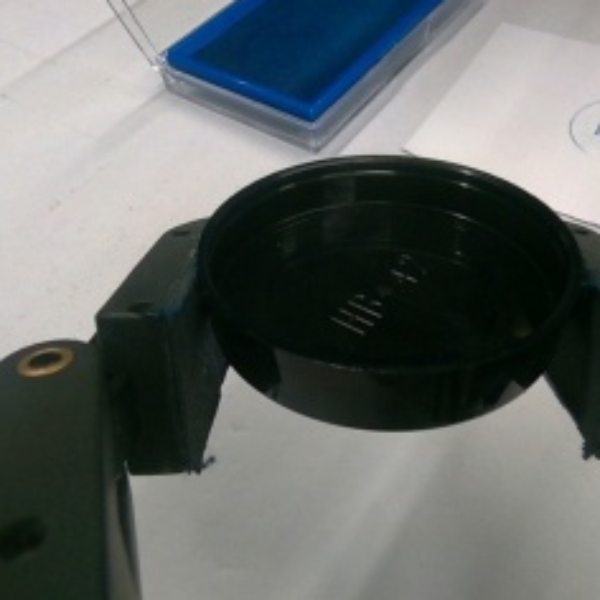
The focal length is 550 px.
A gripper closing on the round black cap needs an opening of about 6.0 cm.
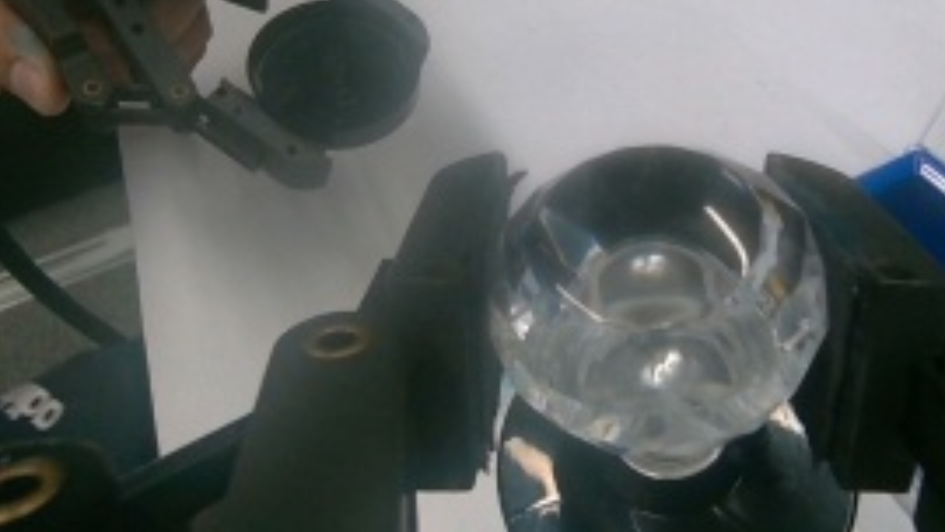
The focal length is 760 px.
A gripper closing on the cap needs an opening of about 5.4 cm.
